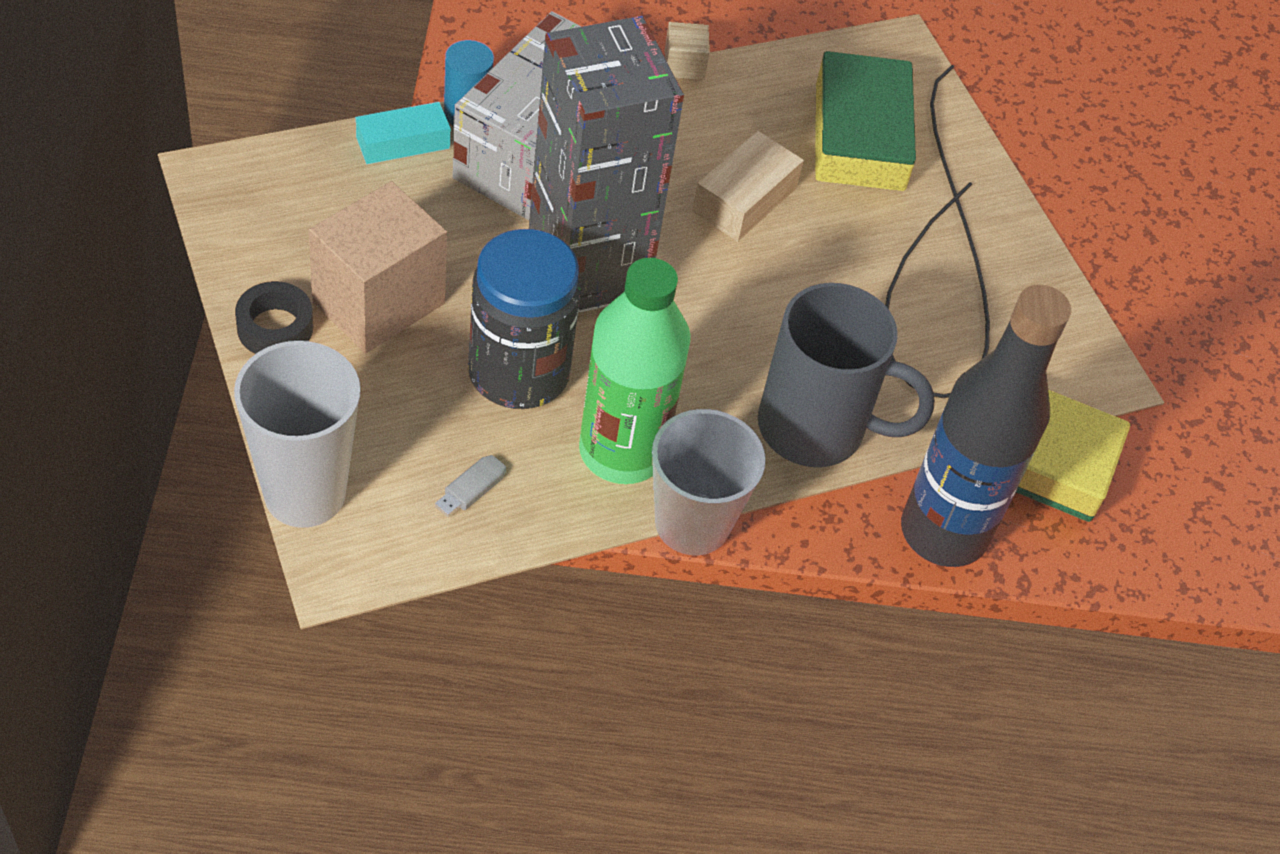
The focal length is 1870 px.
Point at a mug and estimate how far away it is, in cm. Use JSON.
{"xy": [825, 398], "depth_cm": 117.7}
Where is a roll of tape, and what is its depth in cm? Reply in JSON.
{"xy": [268, 301], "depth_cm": 125.8}
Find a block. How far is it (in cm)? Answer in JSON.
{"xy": [402, 133], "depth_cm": 134.5}
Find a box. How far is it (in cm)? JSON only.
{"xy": [604, 149], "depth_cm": 116.3}
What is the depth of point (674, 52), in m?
1.415
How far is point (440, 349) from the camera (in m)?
1.262
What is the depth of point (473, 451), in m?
1.217
